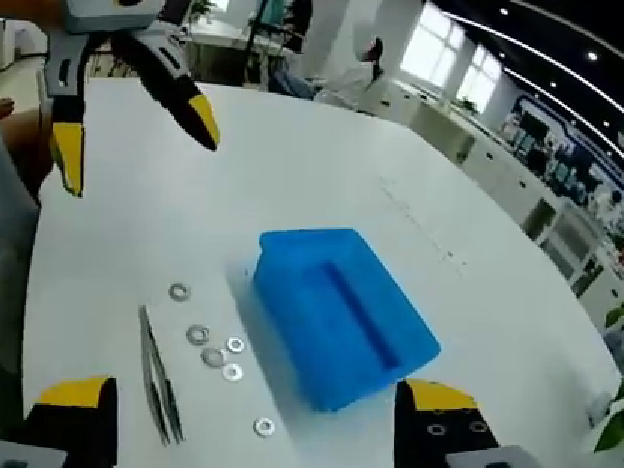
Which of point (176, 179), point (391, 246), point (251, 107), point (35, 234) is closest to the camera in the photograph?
point (35, 234)

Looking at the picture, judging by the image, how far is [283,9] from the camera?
1676 millimetres

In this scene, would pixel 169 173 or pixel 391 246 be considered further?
pixel 391 246

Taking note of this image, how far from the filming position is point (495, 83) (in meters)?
4.874

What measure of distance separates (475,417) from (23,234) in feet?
1.260

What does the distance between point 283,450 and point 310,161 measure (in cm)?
43.3

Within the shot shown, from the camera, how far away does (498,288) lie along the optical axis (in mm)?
468

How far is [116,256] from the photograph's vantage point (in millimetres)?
250

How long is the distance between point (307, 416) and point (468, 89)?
6.317 metres

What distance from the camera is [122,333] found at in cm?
20.3

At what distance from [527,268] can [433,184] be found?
0.945 feet

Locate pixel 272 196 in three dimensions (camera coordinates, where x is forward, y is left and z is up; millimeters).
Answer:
(410, 50, 49)

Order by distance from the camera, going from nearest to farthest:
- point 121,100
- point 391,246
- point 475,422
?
point 475,422 → point 391,246 → point 121,100

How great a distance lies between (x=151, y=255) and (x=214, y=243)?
0.218ft

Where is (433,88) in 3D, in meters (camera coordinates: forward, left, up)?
(3.309, -1.502, 1.705)

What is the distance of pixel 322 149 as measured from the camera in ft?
1.903

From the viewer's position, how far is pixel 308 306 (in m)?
0.248

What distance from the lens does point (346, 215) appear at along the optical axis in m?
0.440

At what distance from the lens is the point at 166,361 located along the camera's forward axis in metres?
0.204

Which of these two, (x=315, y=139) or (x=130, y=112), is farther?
(x=315, y=139)

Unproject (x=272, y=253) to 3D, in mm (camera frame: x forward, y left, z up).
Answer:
(278, 34, -17)

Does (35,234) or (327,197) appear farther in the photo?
(327,197)

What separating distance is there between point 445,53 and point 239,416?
229.77 inches
